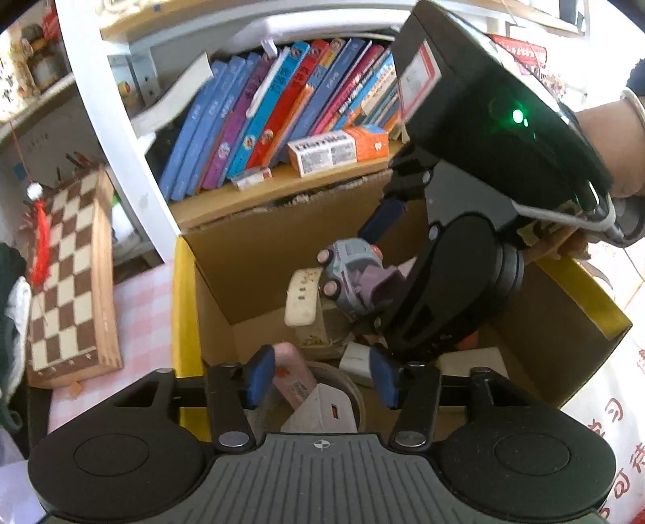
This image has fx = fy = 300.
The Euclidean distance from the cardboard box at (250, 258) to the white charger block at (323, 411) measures 13.8 cm.
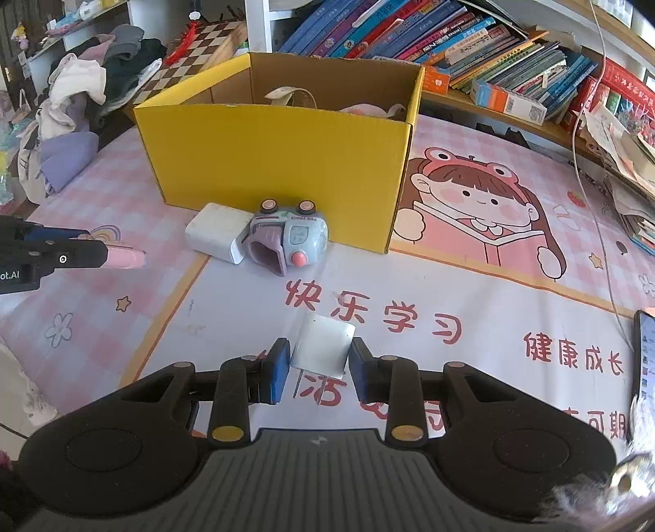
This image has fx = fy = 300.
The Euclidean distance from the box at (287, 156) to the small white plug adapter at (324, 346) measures 13.8 cm.
